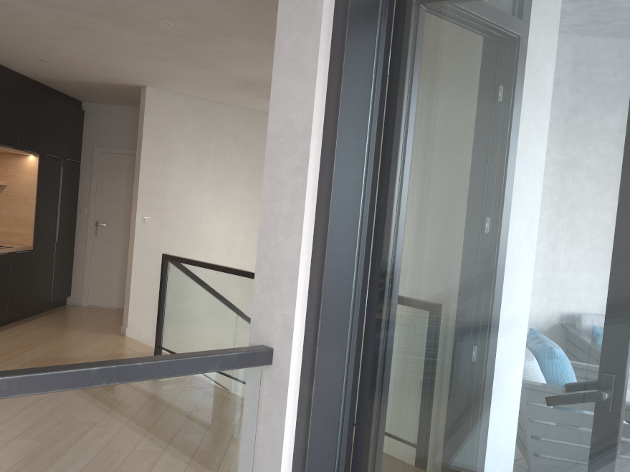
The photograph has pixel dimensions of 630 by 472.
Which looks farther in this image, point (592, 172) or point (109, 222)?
point (109, 222)

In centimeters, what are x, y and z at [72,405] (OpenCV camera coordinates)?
(-57, 40, 150)

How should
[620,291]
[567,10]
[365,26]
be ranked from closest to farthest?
1. [620,291]
2. [567,10]
3. [365,26]

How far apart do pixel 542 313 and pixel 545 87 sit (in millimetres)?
525

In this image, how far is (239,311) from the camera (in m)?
5.16

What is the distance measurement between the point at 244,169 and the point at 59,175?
228cm

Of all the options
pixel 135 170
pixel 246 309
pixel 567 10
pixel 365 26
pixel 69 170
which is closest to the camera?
pixel 567 10

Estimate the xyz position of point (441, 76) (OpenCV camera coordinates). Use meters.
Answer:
(0.34, -0.43, 1.70)

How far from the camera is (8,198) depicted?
720 centimetres

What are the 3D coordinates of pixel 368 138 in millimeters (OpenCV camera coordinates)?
(158, -287, 1878)

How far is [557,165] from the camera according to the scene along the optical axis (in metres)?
1.46

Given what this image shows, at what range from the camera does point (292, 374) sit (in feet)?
6.04

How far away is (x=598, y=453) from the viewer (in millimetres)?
1369

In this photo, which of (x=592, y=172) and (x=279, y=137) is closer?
(x=592, y=172)

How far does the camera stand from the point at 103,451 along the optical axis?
1.56 m

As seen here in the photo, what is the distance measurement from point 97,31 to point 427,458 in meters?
4.11

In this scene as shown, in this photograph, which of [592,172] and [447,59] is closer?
[592,172]

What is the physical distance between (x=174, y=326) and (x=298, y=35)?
441 centimetres

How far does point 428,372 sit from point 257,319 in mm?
553

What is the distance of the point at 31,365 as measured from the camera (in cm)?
538

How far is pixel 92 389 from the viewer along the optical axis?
153 cm

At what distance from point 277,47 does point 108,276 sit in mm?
7113

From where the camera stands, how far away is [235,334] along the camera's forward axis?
5186 mm
